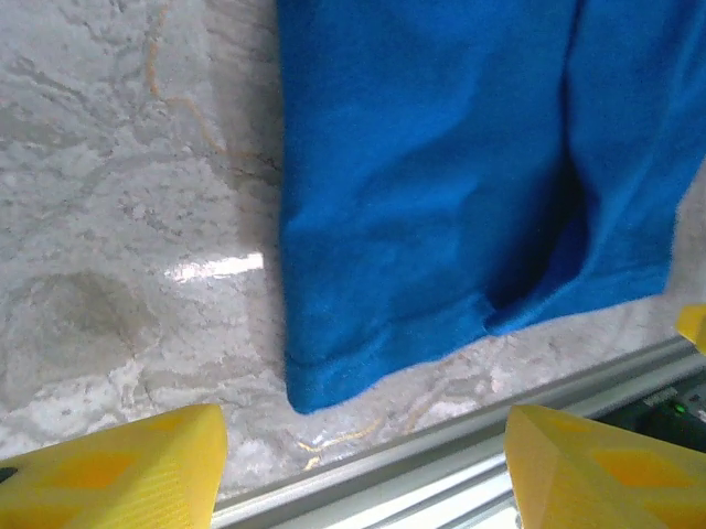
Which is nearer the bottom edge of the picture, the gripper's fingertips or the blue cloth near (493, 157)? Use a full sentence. The gripper's fingertips are closer to the bottom edge than the blue cloth near (493, 157).
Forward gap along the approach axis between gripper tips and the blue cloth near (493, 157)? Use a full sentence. In the pointing direction, the distance still to close between the jaws and the blue cloth is 69 mm.
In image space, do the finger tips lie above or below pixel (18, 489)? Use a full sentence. The finger tips appear above pixel (18, 489) in the photo.
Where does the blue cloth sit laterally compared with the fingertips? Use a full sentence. Lining my fingers up with the blue cloth takes a sideways move of 40 mm to the right.
